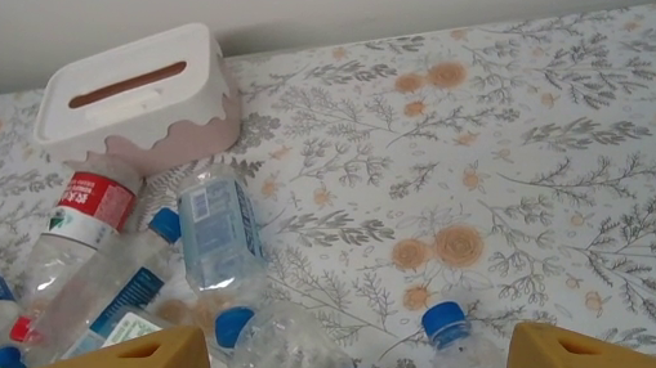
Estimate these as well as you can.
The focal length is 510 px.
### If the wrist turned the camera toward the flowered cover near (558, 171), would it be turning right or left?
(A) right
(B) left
A

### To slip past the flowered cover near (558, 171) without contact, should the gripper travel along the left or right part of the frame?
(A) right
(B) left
B

